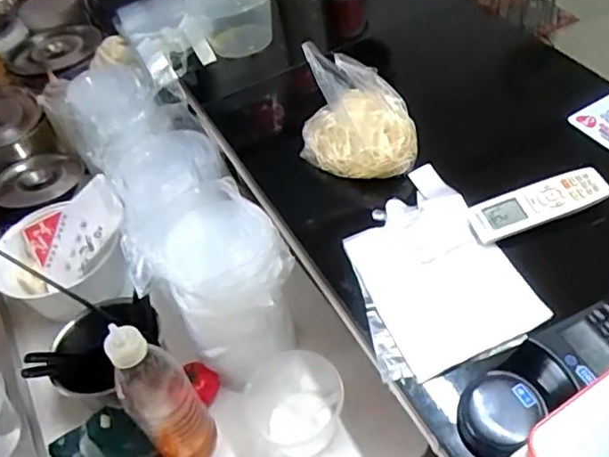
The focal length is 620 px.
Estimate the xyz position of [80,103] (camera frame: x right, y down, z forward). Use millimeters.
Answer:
(-327, -185, 940)

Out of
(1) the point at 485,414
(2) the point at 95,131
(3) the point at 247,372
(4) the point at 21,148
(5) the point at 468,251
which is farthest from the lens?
(4) the point at 21,148

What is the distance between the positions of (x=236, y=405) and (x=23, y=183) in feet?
1.57

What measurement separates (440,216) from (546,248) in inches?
4.94

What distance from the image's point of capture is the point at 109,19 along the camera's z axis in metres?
1.08

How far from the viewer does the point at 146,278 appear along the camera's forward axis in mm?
732

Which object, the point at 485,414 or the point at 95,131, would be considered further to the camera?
the point at 95,131

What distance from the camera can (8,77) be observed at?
1.07 metres

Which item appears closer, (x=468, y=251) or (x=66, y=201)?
(x=468, y=251)

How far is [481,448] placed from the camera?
531mm

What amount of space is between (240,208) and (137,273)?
0.15 metres

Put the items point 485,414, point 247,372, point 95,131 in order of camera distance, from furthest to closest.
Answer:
point 95,131 → point 247,372 → point 485,414

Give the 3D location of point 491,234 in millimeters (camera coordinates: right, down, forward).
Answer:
(205, 7, 661)

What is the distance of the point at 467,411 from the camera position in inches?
21.43

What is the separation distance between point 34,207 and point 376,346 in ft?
1.88

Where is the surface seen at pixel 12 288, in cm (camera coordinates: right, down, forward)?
(-37.1, 7.5, 84.6)

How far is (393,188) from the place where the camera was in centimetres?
76.8

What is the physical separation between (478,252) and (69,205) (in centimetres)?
57.5

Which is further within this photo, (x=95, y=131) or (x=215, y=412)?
(x=95, y=131)

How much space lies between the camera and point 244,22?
1038mm

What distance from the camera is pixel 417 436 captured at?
2.297 ft

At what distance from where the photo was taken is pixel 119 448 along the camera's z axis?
2.327 feet

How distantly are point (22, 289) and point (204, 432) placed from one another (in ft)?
1.10
